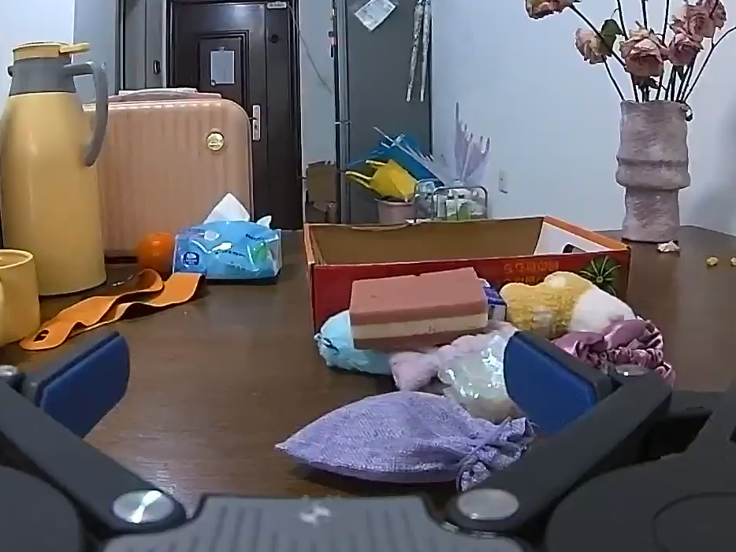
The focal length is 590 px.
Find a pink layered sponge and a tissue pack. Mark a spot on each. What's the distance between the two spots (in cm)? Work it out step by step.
Pink layered sponge: at (417, 311), depth: about 40.5 cm
Tissue pack: at (230, 251), depth: about 73.0 cm
Gap across the image: about 18.0 cm
Depth gap = 73.0 - 40.5 = 32.5 cm
Distance = sqrt(gap across the image^2 + depth gap^2) = sqrt(18.0^2 + 32.5^2) = 37.2 cm
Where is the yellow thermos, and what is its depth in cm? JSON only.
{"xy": [50, 169], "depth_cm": 64.9}
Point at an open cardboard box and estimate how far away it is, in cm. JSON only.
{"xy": [466, 243], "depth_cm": 75.3}
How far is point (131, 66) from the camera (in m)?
4.23
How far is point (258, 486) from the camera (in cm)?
29.7
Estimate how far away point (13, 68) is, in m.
0.66
